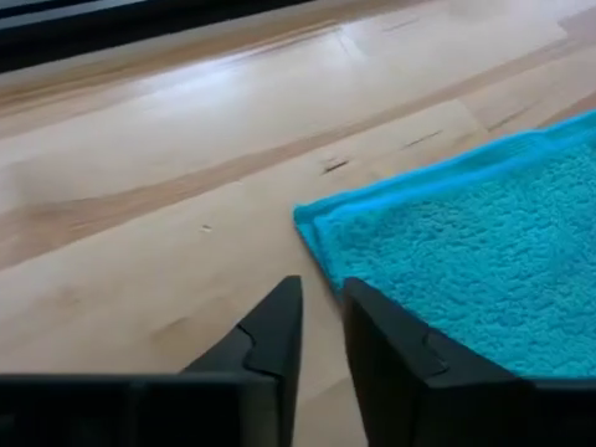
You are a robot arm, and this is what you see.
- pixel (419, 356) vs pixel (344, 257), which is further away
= pixel (344, 257)
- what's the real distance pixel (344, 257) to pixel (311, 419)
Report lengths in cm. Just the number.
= 6
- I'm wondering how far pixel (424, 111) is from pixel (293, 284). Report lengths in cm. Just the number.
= 14
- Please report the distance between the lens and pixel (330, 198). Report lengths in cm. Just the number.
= 17
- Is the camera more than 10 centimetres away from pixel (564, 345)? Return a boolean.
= true
